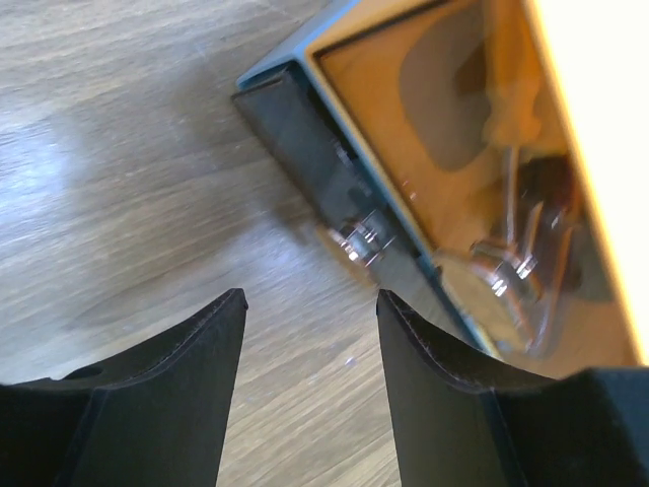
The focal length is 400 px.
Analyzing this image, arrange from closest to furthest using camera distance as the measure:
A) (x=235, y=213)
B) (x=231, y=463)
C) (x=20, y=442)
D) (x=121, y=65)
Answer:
(x=20, y=442) < (x=121, y=65) < (x=235, y=213) < (x=231, y=463)

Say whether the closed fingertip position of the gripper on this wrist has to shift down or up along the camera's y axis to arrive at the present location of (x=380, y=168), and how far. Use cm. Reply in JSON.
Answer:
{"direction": "up", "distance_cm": 4.5}

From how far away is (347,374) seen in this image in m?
0.248

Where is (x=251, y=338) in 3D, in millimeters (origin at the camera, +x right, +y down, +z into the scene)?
(-40, 48, 211)

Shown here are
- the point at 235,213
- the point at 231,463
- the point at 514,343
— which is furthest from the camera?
the point at 231,463

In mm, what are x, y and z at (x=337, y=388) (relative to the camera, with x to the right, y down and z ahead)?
(6, 87, 247)

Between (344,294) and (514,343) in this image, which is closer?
(514,343)

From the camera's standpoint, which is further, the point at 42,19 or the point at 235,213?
the point at 235,213

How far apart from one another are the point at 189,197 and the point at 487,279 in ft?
0.436

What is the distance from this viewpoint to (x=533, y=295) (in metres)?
0.111

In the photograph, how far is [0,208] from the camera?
14.9cm

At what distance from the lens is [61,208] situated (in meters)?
0.158

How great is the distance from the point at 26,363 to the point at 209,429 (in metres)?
0.112

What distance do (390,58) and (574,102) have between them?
0.215 ft

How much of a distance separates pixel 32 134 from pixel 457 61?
6.11 inches

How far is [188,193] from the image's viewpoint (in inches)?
7.03

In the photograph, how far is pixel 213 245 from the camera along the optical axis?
18.9 cm

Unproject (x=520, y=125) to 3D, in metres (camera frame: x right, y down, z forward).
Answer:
(0.065, -0.041, 0.131)

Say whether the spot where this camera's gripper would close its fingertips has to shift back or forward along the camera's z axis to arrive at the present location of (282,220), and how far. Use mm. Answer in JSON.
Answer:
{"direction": "forward", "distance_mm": 54}

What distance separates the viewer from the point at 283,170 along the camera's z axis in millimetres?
196

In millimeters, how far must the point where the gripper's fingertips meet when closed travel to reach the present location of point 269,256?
61

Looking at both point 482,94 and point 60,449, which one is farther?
point 482,94

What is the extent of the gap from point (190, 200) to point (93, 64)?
2.49 inches

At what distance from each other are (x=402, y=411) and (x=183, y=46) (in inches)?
6.36

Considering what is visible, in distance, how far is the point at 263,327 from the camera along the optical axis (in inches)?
8.35

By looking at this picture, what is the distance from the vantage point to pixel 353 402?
0.840 ft

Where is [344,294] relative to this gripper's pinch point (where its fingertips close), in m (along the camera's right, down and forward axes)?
(0.016, 0.008, 0.083)
